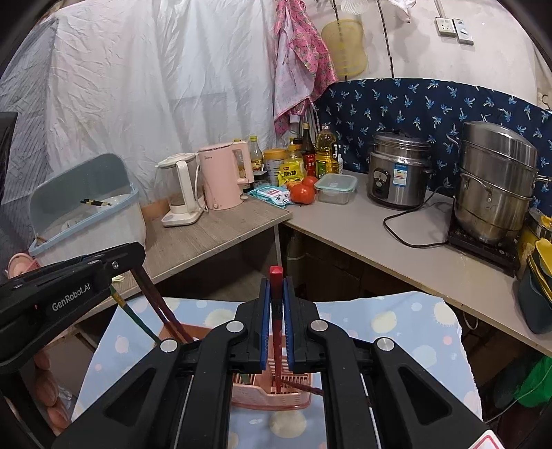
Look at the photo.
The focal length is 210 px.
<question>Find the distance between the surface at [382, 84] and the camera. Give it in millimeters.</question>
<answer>Estimated at 727 mm.</answer>
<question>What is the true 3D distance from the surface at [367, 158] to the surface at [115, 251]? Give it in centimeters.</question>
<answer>approx 117.6 cm</answer>
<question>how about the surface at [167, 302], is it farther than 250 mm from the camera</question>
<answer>Yes.</answer>
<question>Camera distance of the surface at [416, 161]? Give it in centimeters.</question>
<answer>That's 58.9 cm.</answer>
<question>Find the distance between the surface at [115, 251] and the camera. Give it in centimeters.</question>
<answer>Somewhere near 11.5 cm.</answer>
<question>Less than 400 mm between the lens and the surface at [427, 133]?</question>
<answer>No.</answer>
